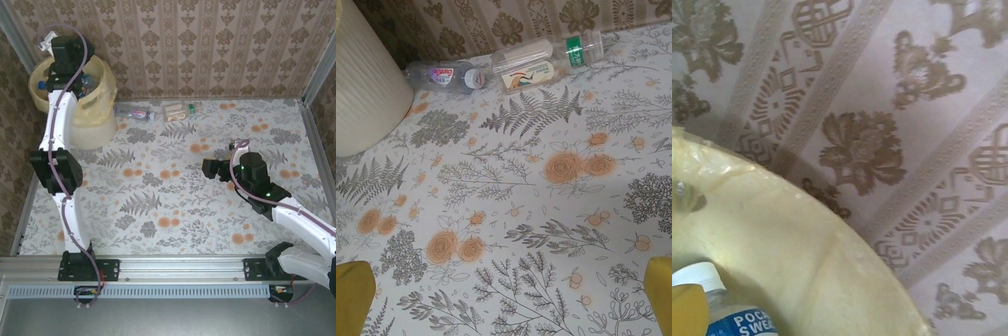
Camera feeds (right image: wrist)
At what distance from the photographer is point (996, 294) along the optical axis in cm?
24.9

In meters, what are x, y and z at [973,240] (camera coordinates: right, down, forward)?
(0.097, 0.053, 0.235)

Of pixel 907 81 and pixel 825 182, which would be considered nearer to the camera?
pixel 907 81

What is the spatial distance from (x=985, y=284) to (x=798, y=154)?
17.7cm

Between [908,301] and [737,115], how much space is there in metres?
0.189

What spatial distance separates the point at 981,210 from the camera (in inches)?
8.70

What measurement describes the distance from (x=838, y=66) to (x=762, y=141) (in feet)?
0.310

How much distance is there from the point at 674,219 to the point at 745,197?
0.150 feet

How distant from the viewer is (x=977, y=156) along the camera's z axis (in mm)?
204

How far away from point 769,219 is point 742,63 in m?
0.120

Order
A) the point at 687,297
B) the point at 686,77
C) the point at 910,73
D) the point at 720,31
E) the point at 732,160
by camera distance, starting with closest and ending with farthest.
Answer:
the point at 687,297
the point at 732,160
the point at 910,73
the point at 720,31
the point at 686,77

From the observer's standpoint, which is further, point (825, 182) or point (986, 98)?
point (825, 182)

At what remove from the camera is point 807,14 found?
20.7cm

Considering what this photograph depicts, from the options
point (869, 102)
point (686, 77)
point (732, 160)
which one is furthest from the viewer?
point (686, 77)

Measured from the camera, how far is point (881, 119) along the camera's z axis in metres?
0.220

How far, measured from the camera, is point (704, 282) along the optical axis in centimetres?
21.7

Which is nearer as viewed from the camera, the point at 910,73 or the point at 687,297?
the point at 687,297

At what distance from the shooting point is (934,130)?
0.208 m

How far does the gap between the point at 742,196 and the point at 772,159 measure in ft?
0.320

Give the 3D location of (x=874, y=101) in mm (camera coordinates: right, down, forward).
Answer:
(23, -43, 216)

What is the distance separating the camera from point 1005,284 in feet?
0.792

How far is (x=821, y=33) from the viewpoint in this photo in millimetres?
209

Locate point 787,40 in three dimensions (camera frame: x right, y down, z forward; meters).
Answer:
(-0.034, -0.082, 0.221)
